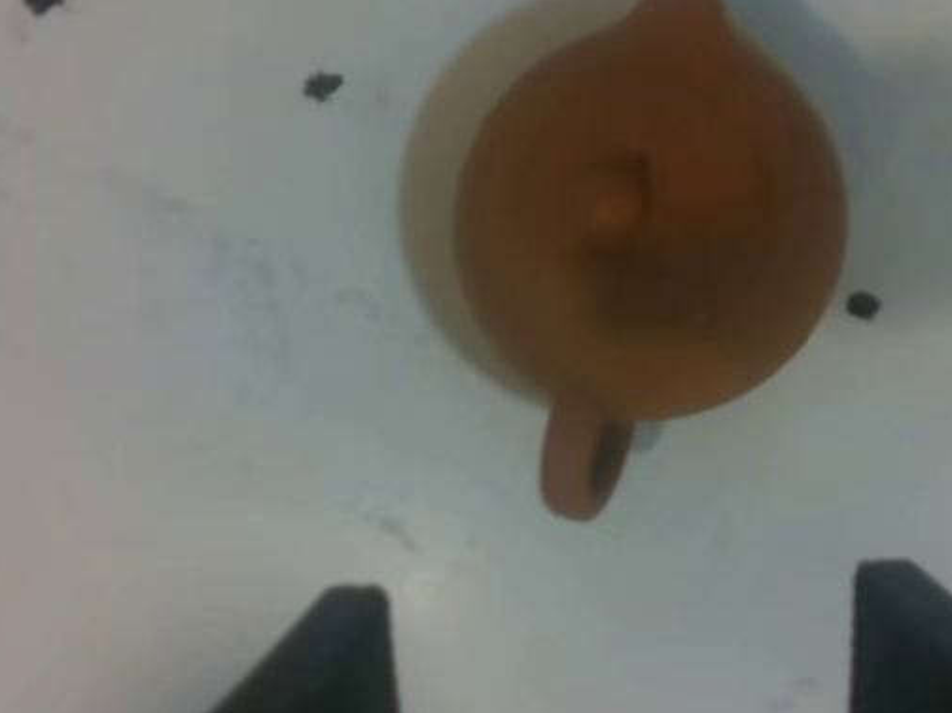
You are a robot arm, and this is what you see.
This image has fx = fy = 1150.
[INFO] the teapot width estimate: 83 millimetres
[INFO] the teapot distance from lens: 227 millimetres
[INFO] the coaster camera depth: 304 millimetres
